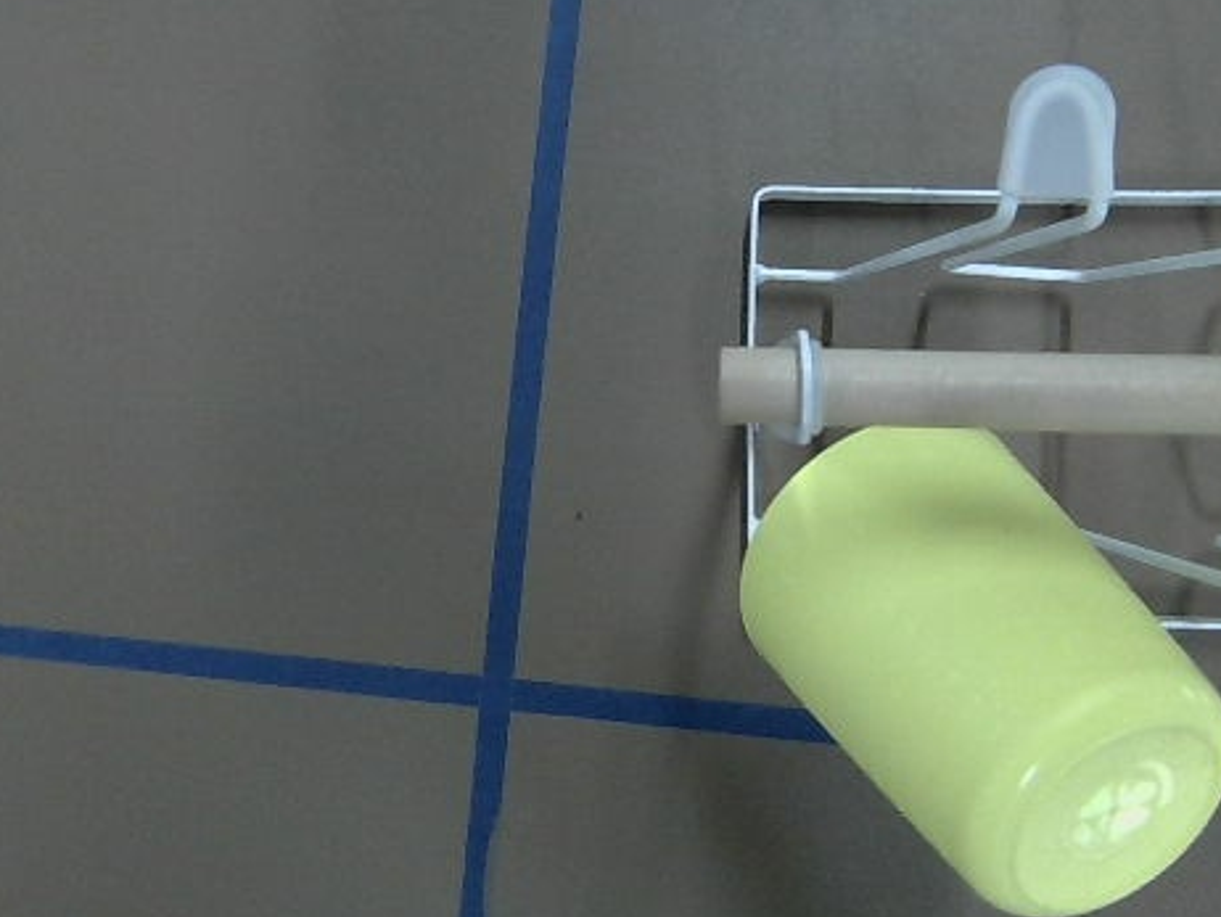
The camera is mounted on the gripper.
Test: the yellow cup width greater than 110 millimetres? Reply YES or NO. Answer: NO
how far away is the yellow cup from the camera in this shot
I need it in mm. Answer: about 234 millimetres
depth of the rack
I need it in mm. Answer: about 208 millimetres
